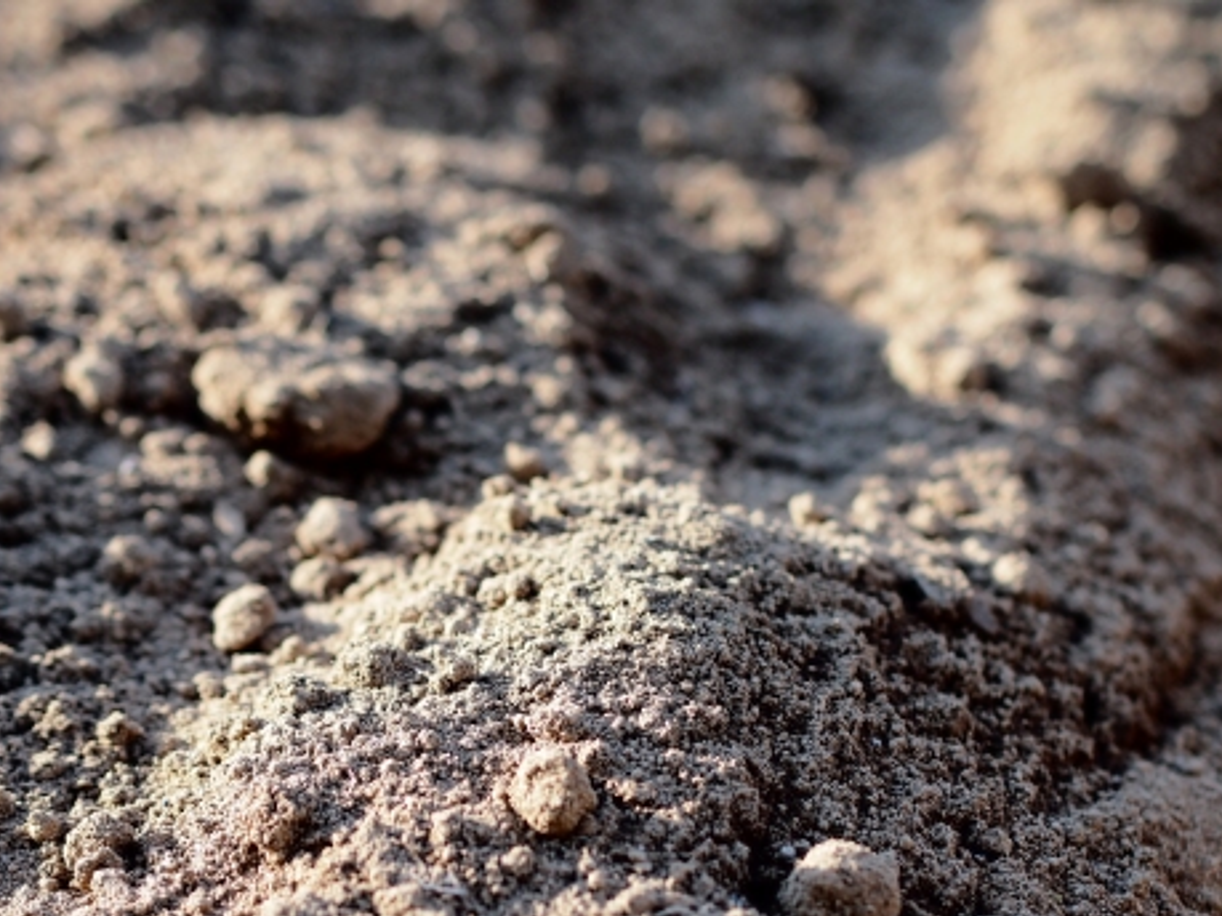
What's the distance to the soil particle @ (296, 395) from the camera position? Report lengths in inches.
10.0in
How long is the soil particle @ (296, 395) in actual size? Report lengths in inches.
0.9in
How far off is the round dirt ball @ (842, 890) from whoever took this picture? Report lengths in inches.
8.2in
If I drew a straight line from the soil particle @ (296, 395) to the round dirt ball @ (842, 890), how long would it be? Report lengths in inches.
3.6in
